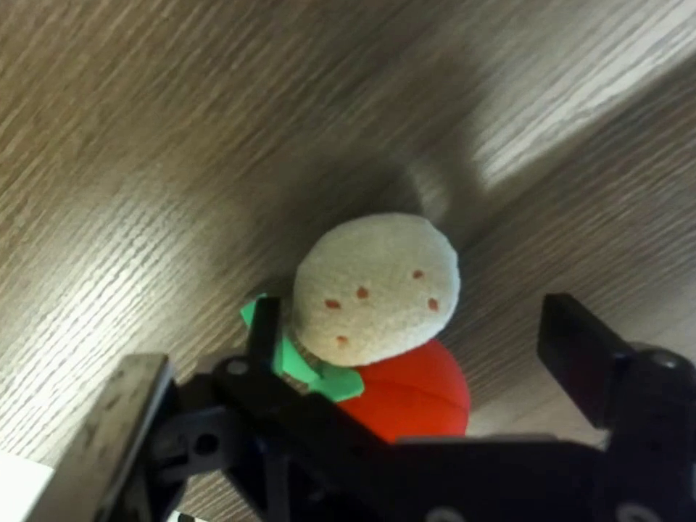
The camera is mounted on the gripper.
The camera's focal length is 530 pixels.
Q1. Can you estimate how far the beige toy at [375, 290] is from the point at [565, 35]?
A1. About 8.0cm, straight-line.

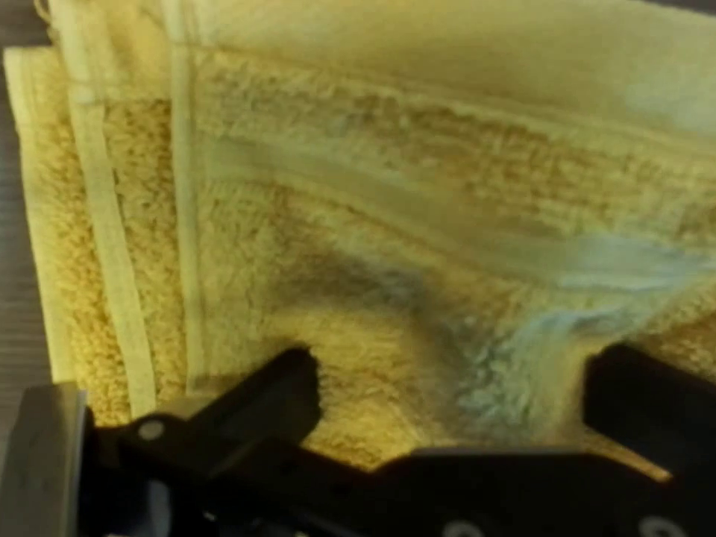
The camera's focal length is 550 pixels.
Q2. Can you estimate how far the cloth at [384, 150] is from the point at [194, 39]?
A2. About 4.4cm, straight-line.

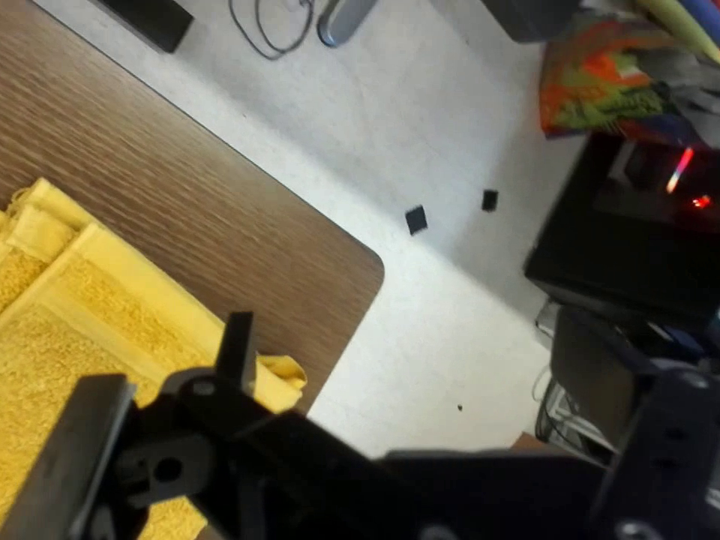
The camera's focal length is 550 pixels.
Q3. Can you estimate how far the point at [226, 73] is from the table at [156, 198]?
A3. About 79.9cm, straight-line.

